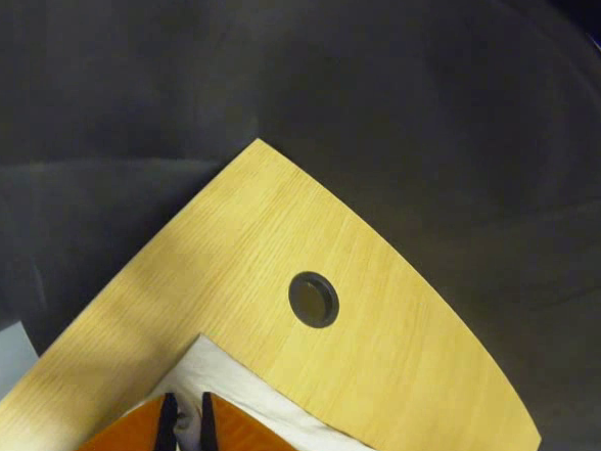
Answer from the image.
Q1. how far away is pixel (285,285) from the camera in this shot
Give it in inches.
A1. 11.4 inches

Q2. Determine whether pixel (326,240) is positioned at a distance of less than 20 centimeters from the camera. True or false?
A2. False

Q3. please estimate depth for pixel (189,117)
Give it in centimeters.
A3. 30.1 centimeters

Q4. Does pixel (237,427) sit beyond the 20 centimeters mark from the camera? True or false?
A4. False

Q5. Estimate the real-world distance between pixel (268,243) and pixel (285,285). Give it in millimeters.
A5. 48 millimeters

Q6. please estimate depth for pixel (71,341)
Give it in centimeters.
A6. 15.8 centimeters

